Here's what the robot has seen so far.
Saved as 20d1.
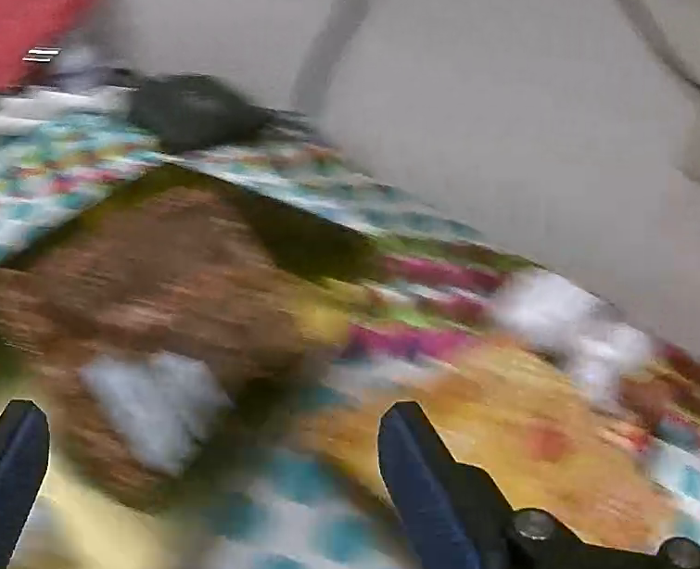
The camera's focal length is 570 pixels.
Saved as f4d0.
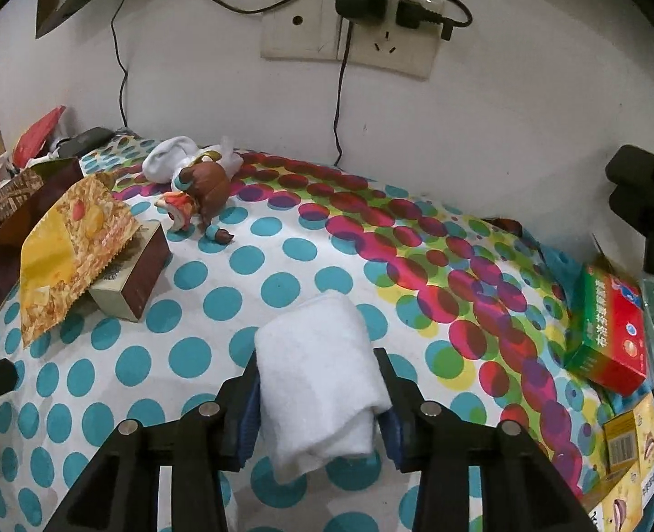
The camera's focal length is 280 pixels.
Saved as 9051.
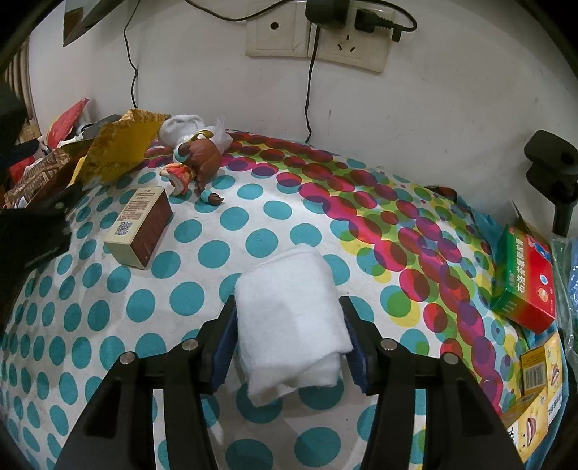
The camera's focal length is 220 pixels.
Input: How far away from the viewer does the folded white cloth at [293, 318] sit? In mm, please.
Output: 83
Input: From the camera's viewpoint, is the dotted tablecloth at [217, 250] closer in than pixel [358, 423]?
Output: No
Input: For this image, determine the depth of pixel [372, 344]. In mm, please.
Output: 76
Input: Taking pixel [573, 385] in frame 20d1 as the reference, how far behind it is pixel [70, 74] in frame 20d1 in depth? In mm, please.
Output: 297
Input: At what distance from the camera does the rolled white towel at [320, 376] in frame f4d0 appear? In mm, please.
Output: 83
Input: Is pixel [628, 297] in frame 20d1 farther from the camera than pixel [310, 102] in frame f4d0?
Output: Yes
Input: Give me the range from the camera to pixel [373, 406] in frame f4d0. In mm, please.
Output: 75
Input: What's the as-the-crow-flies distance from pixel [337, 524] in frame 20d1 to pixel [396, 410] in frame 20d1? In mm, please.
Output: 144
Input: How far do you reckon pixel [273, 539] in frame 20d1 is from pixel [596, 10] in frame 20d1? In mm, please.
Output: 361
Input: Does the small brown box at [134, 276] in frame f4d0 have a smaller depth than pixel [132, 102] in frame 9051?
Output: Yes
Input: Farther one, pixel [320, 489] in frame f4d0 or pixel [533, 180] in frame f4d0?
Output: pixel [533, 180] in frame f4d0
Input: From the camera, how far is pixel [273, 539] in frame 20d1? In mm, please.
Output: 220
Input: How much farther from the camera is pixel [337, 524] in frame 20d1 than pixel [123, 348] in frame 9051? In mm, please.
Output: 132
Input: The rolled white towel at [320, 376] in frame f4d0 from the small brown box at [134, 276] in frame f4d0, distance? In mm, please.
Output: 124
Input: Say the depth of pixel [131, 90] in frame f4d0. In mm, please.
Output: 309
